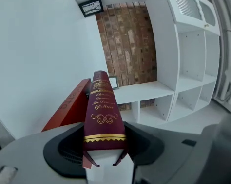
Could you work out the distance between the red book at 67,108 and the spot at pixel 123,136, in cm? 11.4
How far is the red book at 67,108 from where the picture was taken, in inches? 5.0
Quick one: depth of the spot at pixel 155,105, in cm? 71.6
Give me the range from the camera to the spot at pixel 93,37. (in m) 0.446
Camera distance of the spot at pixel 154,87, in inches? 21.3
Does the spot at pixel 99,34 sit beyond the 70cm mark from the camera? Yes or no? no
